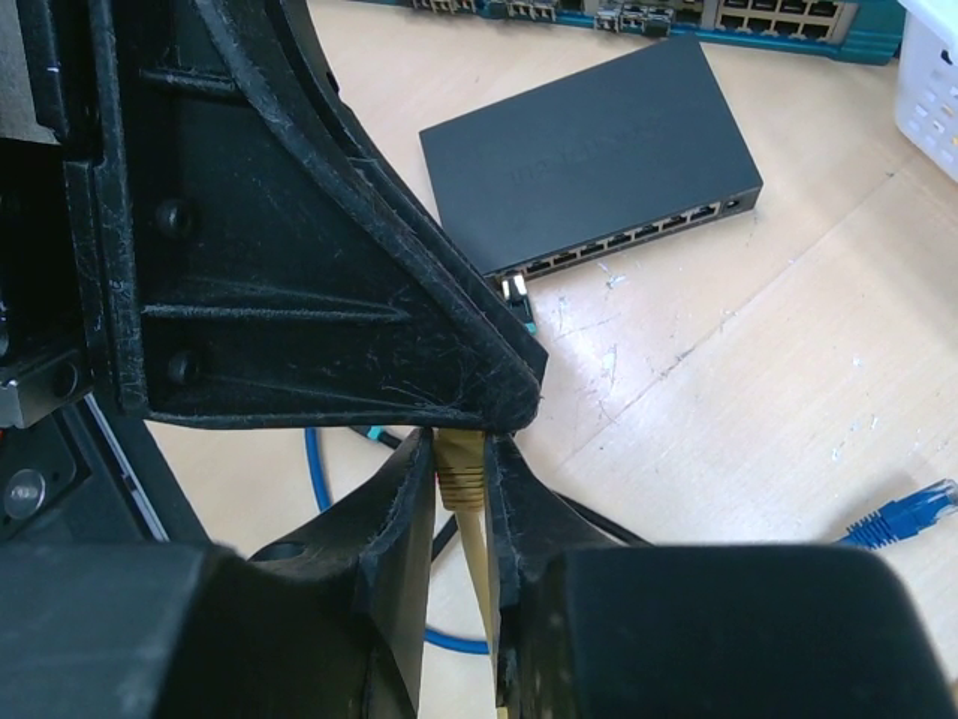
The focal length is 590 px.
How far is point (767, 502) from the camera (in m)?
0.264
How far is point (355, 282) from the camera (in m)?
0.114
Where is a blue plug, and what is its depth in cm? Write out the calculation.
Pixel: (900, 520)
Edge pixels: (892, 501), (907, 537)
Span in pixels = sqrt((907 - 892)^2 + (537 - 501)^2) = 39 px
Physical span ≈ 1.5 cm
Distance from the camera = focal length * physical span / span in pixels = 590 * 1.5 / 39 = 22.7 cm
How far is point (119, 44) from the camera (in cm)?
8.6
